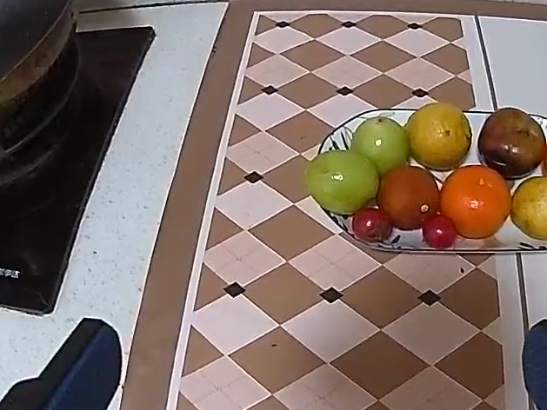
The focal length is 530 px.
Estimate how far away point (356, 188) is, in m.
0.438
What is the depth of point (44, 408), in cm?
7.9
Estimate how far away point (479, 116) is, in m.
0.524
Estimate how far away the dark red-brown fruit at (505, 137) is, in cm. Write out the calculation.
Real size: about 6.6 cm
Edge pixels: (482, 122), (542, 162)
Apparent size = sqrt((542 - 482)^2 + (162 - 122)^2) = 72 px
Depth = focal length * real size / apparent size = 530 * 6.6 / 72 = 48.6 cm
